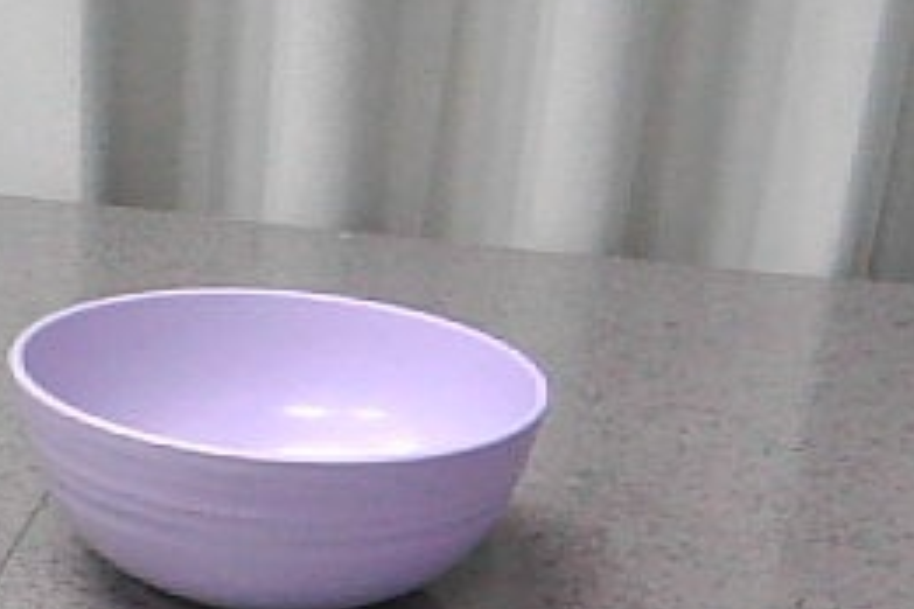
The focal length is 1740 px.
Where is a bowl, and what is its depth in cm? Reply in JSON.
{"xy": [225, 498], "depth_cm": 38.5}
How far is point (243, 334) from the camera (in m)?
0.496
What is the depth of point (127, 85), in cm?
83.1
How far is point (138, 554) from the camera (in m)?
0.409
